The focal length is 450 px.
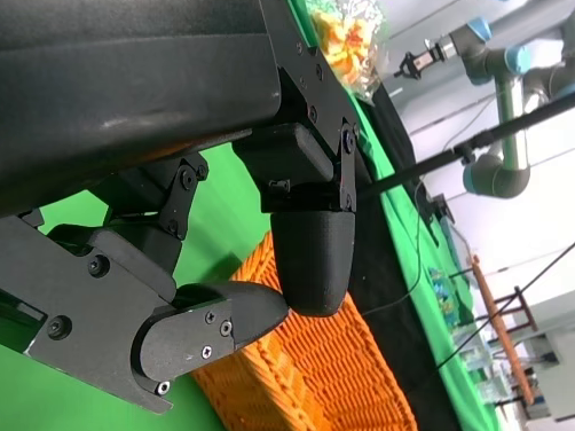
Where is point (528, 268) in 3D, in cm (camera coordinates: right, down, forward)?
(108.2, 23.9, 198.4)

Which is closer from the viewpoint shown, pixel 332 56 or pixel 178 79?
pixel 178 79

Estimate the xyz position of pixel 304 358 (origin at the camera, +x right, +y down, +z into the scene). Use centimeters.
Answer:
(1.7, 15.0, 46.5)

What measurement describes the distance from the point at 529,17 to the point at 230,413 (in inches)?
63.56

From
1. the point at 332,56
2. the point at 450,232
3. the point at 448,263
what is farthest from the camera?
the point at 450,232

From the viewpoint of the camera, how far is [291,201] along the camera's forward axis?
0.496 feet

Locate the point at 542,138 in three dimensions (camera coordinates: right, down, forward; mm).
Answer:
(1053, -319, 1852)

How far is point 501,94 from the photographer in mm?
1337

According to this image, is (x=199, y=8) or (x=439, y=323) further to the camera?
(x=439, y=323)

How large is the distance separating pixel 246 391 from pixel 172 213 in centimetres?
20.1

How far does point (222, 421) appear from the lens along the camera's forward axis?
1.124ft

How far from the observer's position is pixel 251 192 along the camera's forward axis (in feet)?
1.871

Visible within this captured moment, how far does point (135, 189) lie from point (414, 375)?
97.1 centimetres

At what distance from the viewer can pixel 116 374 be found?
10.1 cm

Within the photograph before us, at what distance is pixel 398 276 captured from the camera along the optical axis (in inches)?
36.53

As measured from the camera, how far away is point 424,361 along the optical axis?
96.5 centimetres

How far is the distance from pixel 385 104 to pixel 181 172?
1.209 meters

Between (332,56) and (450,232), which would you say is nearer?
(332,56)

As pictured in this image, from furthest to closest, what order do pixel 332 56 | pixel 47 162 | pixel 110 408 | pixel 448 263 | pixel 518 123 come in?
pixel 448 263, pixel 332 56, pixel 518 123, pixel 110 408, pixel 47 162

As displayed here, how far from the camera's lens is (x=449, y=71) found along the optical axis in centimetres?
157.8

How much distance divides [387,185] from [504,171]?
0.789 meters

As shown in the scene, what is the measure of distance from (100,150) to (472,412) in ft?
3.560

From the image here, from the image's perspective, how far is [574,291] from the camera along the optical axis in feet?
5.091
